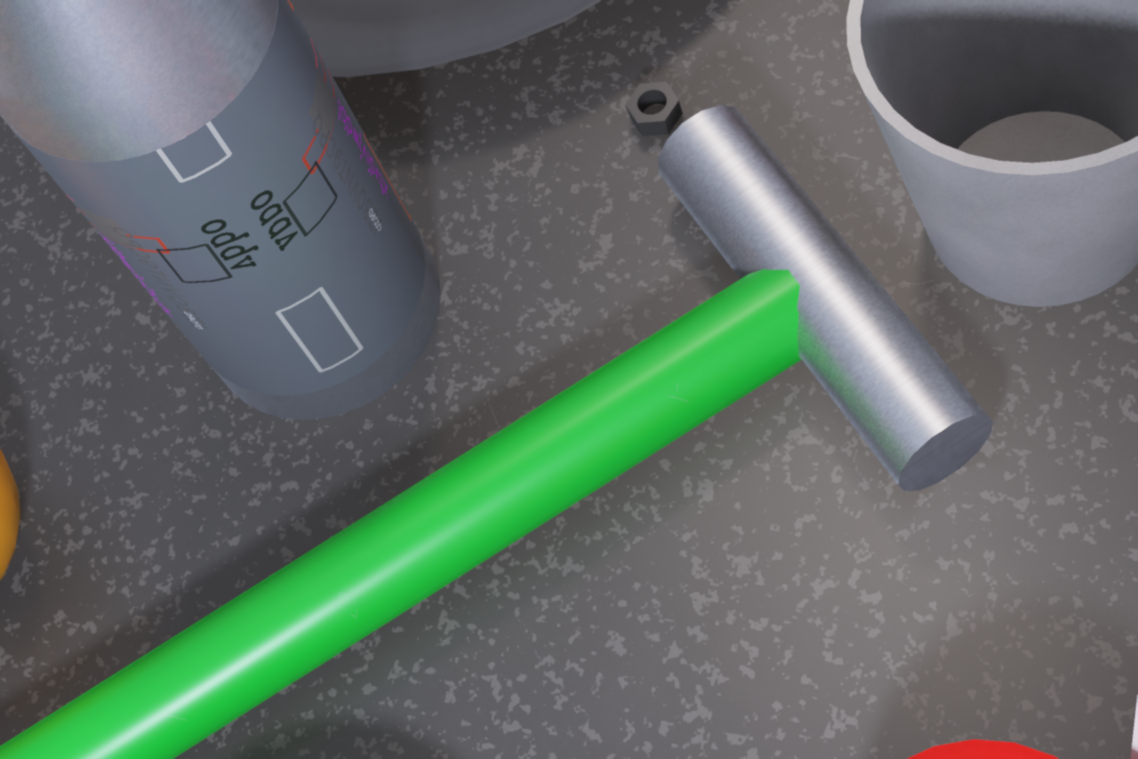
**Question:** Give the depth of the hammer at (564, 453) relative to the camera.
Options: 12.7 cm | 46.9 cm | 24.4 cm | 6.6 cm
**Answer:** 46.9 cm

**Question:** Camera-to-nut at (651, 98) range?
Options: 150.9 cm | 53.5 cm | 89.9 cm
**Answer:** 53.5 cm

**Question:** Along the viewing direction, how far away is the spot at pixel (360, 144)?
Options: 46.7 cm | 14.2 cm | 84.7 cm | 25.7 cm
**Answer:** 46.7 cm

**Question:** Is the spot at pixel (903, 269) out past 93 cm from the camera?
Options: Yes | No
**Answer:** No

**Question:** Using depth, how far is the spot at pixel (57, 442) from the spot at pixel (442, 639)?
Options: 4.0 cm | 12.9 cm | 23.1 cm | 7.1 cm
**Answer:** 12.9 cm

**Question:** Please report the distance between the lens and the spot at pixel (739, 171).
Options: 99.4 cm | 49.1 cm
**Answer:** 49.1 cm

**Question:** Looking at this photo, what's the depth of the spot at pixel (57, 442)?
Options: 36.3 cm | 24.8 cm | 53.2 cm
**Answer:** 53.2 cm

